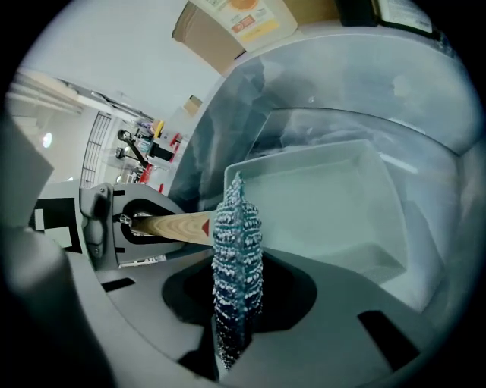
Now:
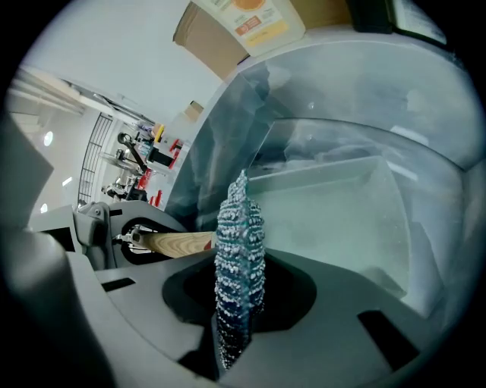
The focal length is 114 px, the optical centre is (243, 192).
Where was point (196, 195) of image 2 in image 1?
[197, 180]
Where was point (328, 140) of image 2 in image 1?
[320, 127]
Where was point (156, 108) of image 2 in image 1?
[155, 104]
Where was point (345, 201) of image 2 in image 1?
[336, 181]
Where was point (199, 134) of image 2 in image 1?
[200, 123]
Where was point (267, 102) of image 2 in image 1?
[263, 94]
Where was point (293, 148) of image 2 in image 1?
[288, 136]
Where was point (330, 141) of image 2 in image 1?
[323, 128]
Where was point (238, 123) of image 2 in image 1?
[236, 113]
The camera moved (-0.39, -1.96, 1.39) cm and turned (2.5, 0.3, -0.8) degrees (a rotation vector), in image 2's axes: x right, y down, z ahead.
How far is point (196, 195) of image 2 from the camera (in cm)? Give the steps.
Same point in image 1: (197, 180)
Lens distortion: small
Corrected for the turn = (197, 180) rotated by (-2.5, -0.3, 0.8) degrees = (197, 184)
Shift in y = 184 - 195 = -11 px
Pixels from centre = 184 - 192 = -8 px
Depth = (focal length × move down - pixels from centre × move ahead) / shift = (114 × (-1.96) - (-8) × 1.39) / (-11) = (-223.44 - (-11.12)) / (-11) = -212.32 / (-11) = 19.3 cm
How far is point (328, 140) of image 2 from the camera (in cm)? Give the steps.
Same point in image 1: (320, 127)
Lens distortion: too large to triangulate
Depth by eye ≈ 15.5 cm
